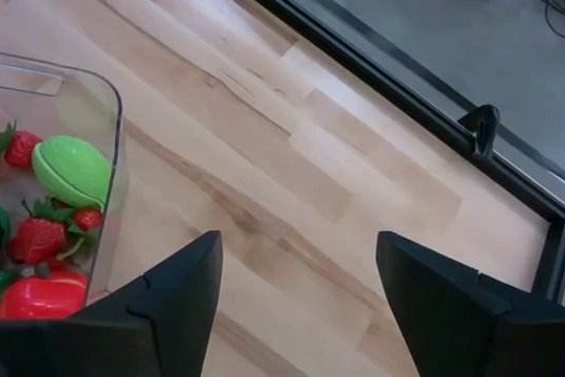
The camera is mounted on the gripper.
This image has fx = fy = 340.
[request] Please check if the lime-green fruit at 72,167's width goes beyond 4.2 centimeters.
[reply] yes
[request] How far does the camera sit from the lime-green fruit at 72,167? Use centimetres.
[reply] 26.8 centimeters
